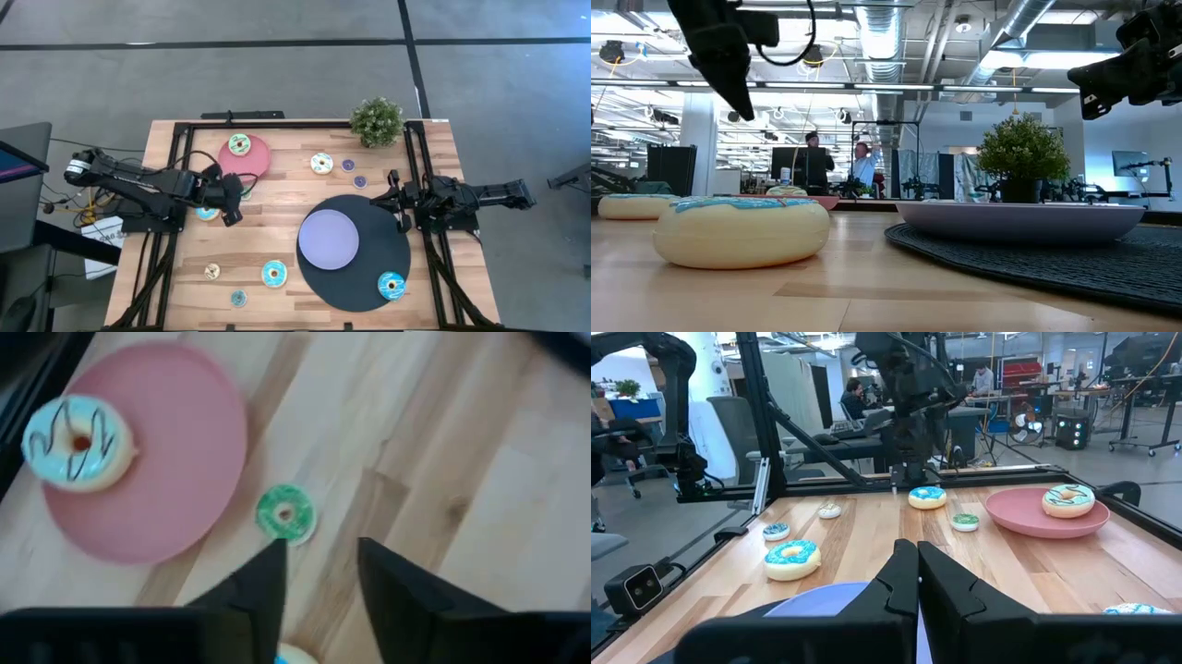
Query: Operator check: the teal-iced donut seen at [79, 441] left or right of TCP?
Result: Left
Query: how far do the fingers have to go forward to get to the small green donut seen at [283, 513]
(Unit: millimetres) No need to be exact. Say it as you would aloud.
Result: One hundred nineteen millimetres
Query: My camera shows the teal-iced donut seen at [79, 441]; should I move up or down in this frame to point straight at it?
Result: Up
